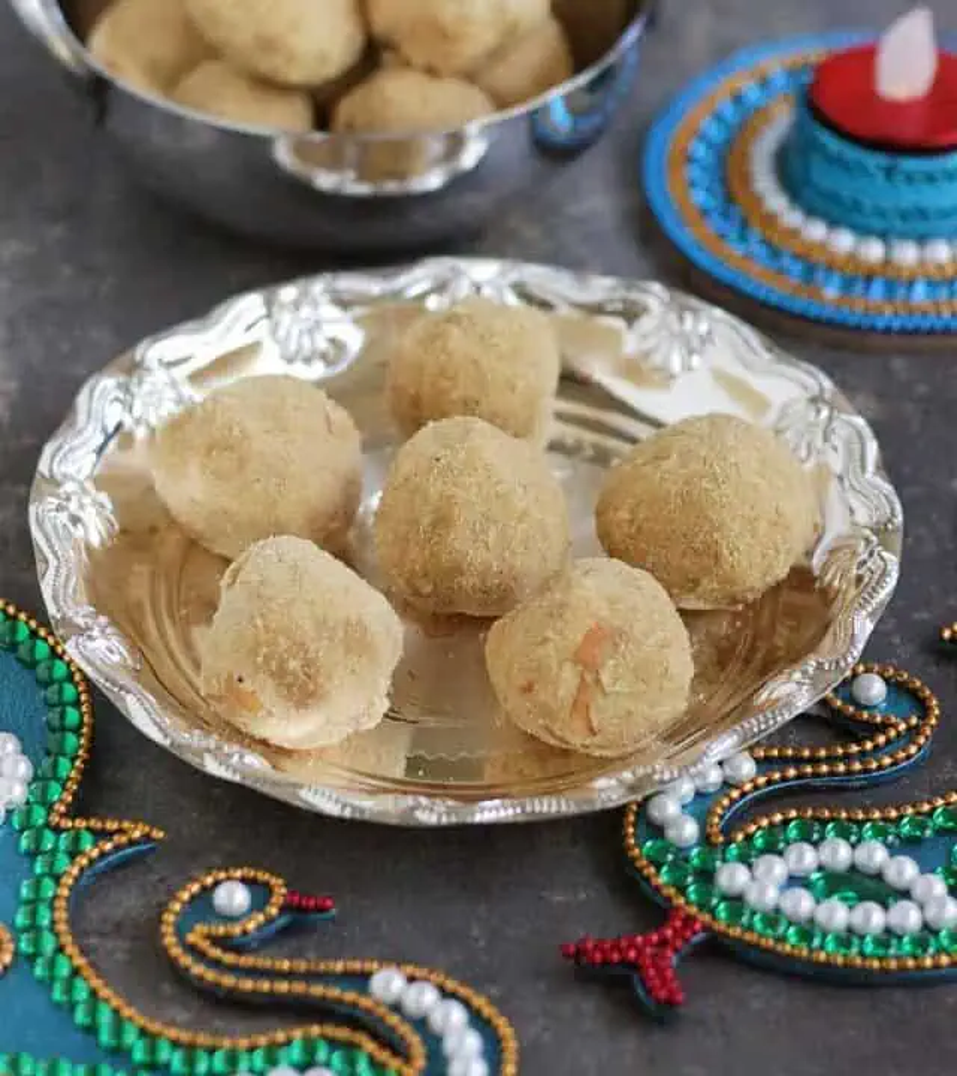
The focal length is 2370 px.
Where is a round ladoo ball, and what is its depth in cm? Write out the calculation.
Position in the image: (709, 510)
Edges: (598, 507), (817, 514)
Size in the image = sqrt((817 - 598)**2 + (514 - 507)**2) = 219 px
Real size ~ 4.6 cm
Distance from the camera = focal length * real size / size in the image = 2370 * 4.6 / 219 = 49.8 cm
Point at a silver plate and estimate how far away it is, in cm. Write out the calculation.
Position in the image: (449, 707)
Edges: (36, 546), (897, 528)
Size in the image = sqrt((897 - 36)**2 + (546 - 528)**2) = 861 px
Real size ~ 18.7 cm
Distance from the camera = focal length * real size / size in the image = 2370 * 18.7 / 861 = 51.5 cm
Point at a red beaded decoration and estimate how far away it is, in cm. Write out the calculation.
Position in the image: (643, 957)
Edges: (564, 957), (703, 931)
Size in the image = sqrt((703 - 564)**2 + (957 - 931)**2) = 141 px
Real size ~ 2.7 cm
Distance from the camera = focal length * real size / size in the image = 2370 * 2.7 / 141 = 45.4 cm
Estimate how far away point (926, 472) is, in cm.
55.4
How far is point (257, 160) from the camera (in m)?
0.551
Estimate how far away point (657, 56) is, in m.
0.690
